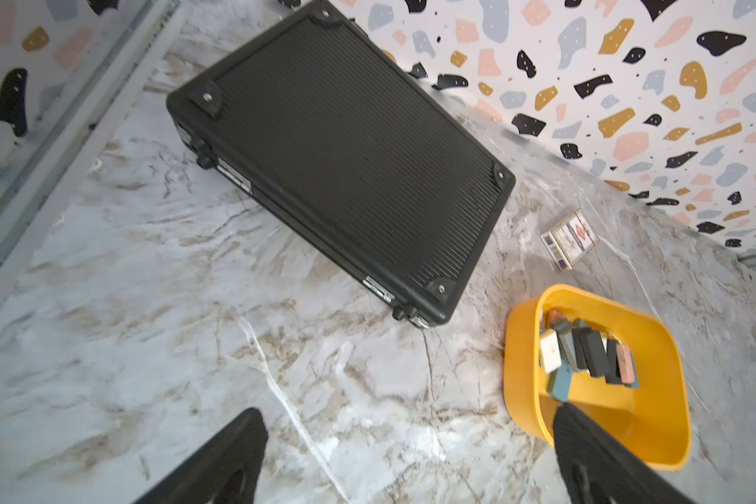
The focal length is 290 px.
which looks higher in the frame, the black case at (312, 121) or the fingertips The black case at (312, 121)
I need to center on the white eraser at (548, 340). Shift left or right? Right
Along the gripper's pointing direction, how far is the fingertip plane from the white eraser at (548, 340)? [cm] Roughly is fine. About 20 centimetres
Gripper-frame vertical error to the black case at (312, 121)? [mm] 69 millimetres up
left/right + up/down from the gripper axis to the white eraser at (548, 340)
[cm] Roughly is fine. 16 centimetres to the right, 15 centimetres down
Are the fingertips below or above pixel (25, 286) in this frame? Below
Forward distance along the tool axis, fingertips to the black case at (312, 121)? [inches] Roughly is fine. About 9 inches
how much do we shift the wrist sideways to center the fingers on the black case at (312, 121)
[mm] 91 millimetres to the left
